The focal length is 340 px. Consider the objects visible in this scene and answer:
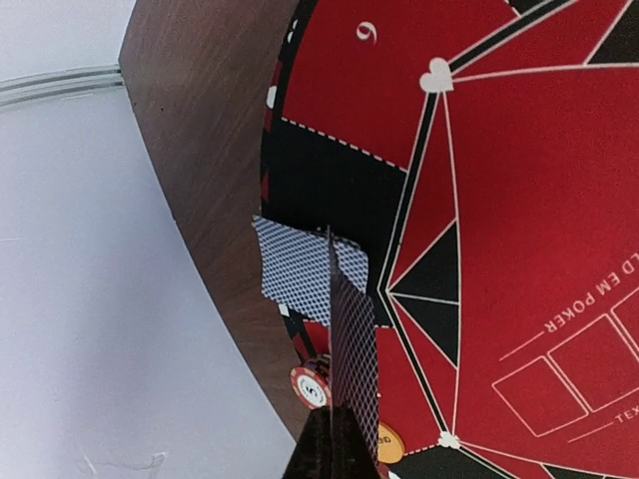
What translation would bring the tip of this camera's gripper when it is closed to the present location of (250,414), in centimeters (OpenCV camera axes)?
(-9.5, 14.5, 26.7)

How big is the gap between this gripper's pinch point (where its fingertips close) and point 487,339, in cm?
9.6

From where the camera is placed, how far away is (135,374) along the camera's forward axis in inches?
12.16

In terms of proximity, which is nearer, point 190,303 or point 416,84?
point 416,84

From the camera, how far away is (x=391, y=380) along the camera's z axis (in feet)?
0.659

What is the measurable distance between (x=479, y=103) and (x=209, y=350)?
0.358 meters

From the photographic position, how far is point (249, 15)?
18.4cm

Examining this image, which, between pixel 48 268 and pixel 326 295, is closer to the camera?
pixel 326 295

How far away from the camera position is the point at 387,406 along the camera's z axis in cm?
21.1

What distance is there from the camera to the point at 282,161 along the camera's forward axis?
202 mm

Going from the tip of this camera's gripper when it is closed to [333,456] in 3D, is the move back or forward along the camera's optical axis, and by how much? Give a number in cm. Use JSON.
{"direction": "back", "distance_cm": 2.4}

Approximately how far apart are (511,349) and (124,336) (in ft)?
1.189

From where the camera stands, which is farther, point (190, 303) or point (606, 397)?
point (190, 303)

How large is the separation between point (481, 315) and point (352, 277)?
0.246 feet

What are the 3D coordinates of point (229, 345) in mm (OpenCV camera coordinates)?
(-117, 113, 371)

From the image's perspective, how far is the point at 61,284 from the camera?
0.289m

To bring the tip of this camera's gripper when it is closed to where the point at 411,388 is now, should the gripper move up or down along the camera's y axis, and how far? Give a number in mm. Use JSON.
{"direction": "down", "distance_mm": 34}

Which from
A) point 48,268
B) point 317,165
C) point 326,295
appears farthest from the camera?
point 48,268

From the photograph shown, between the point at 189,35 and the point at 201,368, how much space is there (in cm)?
34.2

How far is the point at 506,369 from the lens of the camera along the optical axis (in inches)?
5.75

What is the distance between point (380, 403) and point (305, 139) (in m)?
0.179

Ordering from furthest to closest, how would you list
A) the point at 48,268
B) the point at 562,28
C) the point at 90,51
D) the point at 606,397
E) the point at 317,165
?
the point at 90,51 → the point at 48,268 → the point at 317,165 → the point at 606,397 → the point at 562,28

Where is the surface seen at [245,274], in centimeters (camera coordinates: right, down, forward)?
(-7.1, 2.2, 27.9)

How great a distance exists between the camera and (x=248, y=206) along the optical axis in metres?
0.245

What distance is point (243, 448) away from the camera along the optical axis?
0.350m

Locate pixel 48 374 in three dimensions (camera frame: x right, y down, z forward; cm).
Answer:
(-29.3, 13.0, 24.9)

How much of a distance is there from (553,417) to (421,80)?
0.178 metres
